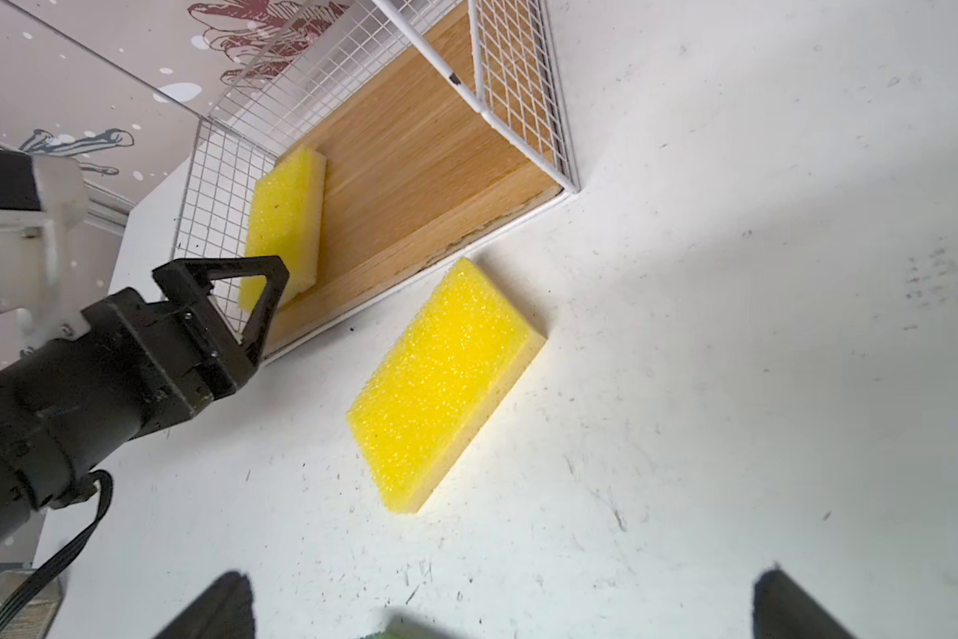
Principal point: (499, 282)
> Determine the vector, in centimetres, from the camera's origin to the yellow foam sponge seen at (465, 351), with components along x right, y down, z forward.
(-1.9, 3.2, 28.0)
